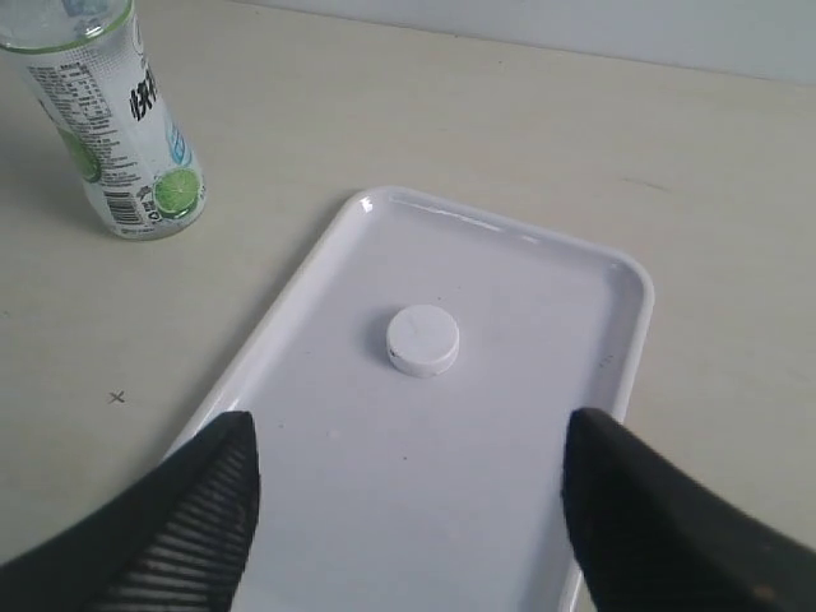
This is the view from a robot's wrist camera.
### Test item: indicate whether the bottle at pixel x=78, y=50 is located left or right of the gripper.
I'm going with left.

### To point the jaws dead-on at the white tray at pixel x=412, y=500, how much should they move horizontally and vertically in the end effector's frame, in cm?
Move 0.3 cm to the right and 12.8 cm down.

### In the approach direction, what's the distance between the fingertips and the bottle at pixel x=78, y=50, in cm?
22.4 cm from the fingertips.

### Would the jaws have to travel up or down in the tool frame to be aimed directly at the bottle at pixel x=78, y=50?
To aim directly at the bottle at pixel x=78, y=50, the end effector must shift, in its own frame, up.

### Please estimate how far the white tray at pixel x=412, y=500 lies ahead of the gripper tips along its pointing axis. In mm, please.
About 143 mm, forward only.

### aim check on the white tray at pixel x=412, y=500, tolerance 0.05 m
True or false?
False

